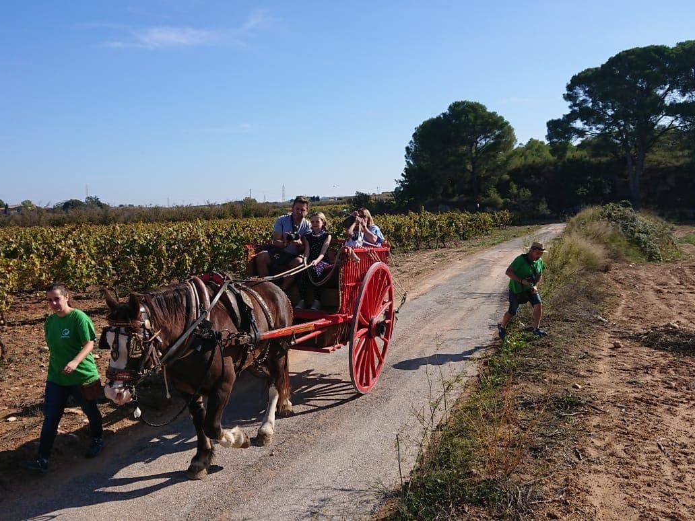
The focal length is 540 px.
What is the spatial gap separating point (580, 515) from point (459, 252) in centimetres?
2062

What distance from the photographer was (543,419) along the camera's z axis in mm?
5355

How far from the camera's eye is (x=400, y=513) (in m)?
3.71

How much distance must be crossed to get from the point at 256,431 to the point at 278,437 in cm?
24

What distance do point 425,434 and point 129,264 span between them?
363 inches

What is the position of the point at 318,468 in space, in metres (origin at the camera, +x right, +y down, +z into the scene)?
(-0.25, 1.74, 4.47)

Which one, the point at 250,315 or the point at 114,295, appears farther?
the point at 114,295

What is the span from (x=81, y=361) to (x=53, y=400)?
414 millimetres

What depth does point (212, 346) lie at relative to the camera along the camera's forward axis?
415cm

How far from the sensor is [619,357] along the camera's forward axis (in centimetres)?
756

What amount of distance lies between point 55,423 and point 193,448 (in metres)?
1.20

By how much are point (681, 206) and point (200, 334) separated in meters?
50.9

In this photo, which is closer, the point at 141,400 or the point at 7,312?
the point at 141,400

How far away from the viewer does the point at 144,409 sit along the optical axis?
5.52m

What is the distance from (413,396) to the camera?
6150 millimetres

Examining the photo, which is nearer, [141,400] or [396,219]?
[141,400]

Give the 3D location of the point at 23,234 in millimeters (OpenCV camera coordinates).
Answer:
(-10254, -820, 16124)

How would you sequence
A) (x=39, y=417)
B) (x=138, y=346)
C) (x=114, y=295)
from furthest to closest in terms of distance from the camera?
(x=114, y=295), (x=39, y=417), (x=138, y=346)

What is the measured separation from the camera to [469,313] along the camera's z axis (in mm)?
10746

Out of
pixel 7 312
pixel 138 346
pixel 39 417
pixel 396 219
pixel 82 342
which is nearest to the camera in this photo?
pixel 138 346

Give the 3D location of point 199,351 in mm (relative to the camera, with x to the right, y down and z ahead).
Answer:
(-1158, 705, 4083)

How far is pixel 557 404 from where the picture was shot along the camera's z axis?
5.74 meters

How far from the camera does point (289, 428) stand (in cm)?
526
